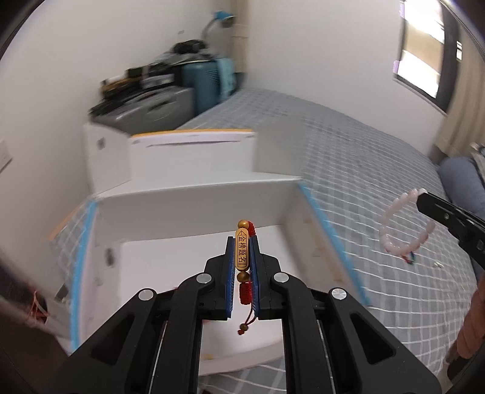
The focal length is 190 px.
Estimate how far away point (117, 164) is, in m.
0.323
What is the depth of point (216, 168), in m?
0.484
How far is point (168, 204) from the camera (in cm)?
26.5
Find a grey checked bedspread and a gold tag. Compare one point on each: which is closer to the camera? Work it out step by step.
Grey checked bedspread: pixel (357, 167), depth ≈ 63.2 cm
Gold tag: pixel (241, 248), depth ≈ 11.5 cm
Depths: 11.5 < 63.2
Closer to the camera: gold tag
